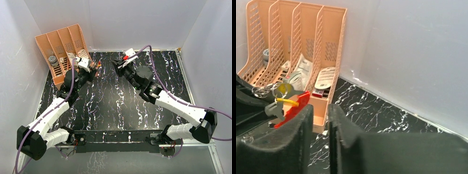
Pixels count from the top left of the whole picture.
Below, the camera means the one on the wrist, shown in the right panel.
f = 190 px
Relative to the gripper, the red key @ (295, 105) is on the left.
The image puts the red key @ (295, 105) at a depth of 27.1 cm.
